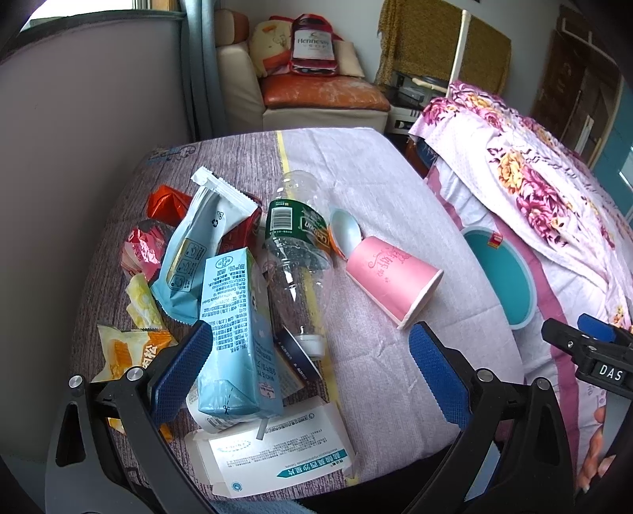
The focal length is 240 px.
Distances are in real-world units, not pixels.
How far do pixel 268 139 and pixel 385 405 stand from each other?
1.645 ft

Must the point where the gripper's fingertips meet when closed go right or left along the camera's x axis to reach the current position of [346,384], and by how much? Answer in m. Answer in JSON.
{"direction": "right", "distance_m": 0.035}

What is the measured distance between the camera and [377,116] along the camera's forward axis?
1.061 meters

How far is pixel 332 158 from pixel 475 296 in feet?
1.113

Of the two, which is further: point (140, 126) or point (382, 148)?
point (140, 126)

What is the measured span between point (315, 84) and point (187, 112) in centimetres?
64.9

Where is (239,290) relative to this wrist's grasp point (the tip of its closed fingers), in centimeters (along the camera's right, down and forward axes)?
(-4.7, -1.3, 2.6)

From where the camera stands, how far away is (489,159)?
479 mm

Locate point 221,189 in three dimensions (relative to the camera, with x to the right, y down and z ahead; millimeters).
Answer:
(-76, -59, 194)

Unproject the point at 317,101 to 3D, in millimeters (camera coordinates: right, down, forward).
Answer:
(33, -735, 969)

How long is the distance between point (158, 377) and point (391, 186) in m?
0.412

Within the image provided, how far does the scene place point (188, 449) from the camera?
0.152 metres

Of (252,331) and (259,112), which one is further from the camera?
(259,112)

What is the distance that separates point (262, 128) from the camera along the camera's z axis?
1.040 m

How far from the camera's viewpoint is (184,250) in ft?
0.594

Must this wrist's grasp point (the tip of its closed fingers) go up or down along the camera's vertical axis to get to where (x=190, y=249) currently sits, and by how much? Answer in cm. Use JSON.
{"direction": "up", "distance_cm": 4.1}

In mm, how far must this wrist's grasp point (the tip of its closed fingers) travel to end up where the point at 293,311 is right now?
100

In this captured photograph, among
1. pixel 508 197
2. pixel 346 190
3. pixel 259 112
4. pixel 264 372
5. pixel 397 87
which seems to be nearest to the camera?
pixel 264 372

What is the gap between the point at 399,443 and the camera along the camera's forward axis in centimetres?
16.7

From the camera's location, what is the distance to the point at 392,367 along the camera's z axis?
0.215 metres

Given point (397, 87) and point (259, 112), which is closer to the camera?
point (259, 112)

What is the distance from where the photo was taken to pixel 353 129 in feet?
1.703

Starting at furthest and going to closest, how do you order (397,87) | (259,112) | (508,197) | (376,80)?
(397,87) → (376,80) → (259,112) → (508,197)

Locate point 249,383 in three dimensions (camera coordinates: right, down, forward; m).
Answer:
(-0.033, 0.068, 0.116)

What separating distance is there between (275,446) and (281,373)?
0.213 ft

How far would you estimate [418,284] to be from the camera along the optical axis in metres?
0.197

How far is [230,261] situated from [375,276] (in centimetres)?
13.2
